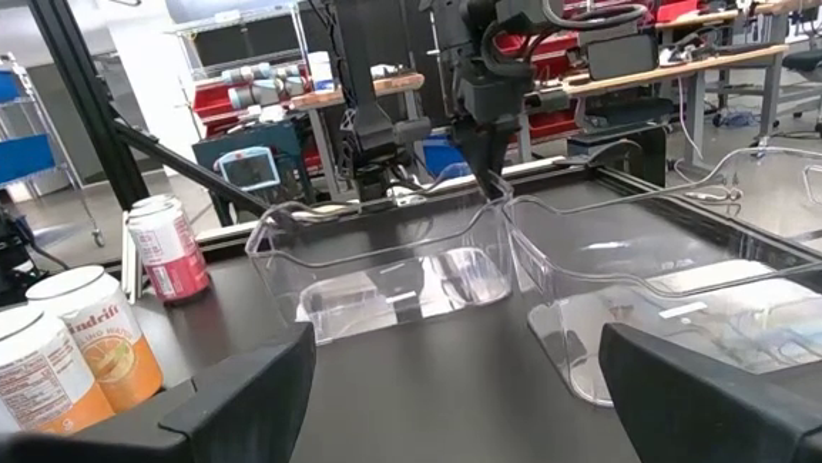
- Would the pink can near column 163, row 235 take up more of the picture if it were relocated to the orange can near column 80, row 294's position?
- yes
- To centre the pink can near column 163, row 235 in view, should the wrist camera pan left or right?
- left
